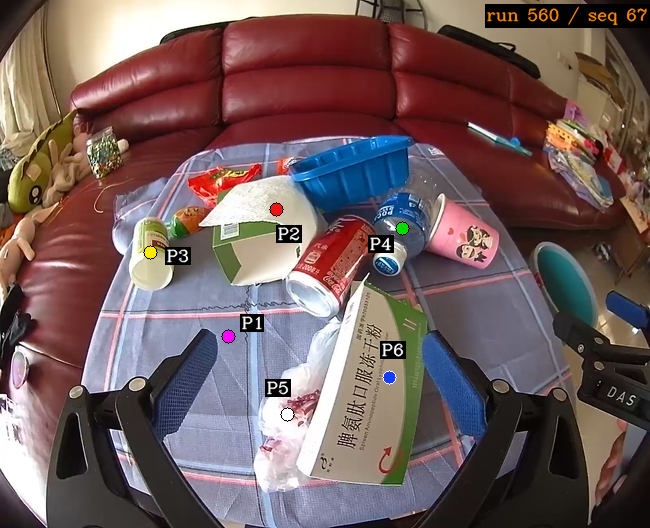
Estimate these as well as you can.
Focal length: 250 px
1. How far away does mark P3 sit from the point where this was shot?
223 mm
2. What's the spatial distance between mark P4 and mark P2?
127 mm
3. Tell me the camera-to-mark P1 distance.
222 mm
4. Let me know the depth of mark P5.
147 mm
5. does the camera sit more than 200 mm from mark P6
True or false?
False
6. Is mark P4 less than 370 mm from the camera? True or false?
True
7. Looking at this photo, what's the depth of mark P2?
195 mm
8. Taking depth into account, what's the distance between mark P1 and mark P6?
151 mm
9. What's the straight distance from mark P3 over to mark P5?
209 mm
